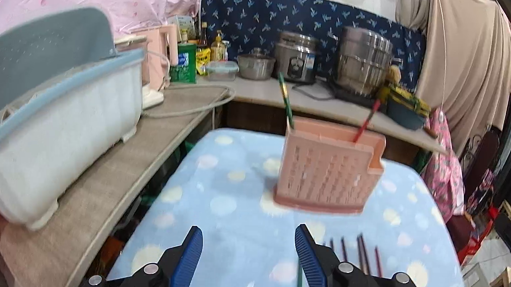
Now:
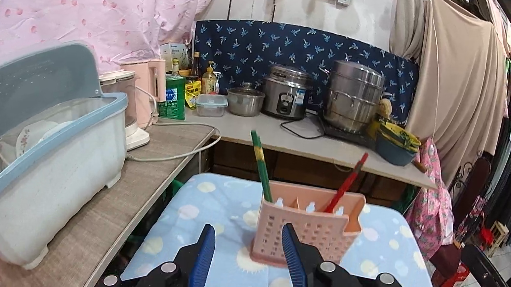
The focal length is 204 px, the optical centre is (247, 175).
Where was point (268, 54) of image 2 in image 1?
[275, 23]
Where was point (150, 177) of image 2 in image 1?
[167, 129]
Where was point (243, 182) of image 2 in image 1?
[260, 135]
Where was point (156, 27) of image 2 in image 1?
[163, 0]
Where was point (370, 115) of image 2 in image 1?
[380, 80]
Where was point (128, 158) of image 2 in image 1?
[143, 115]
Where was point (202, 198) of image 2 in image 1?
[220, 150]
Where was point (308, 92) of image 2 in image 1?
[318, 58]
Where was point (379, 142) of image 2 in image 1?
[390, 106]
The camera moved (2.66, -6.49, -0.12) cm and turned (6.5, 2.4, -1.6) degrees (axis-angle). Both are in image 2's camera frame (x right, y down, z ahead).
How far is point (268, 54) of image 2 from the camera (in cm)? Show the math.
Same point in image 1: (275, 23)
Lens distortion: too large to triangulate
Depth by eye: about 104.6 cm
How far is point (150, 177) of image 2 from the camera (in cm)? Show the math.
Same point in image 1: (167, 129)
Lens distortion: too large to triangulate
Depth by eye: about 43.1 cm
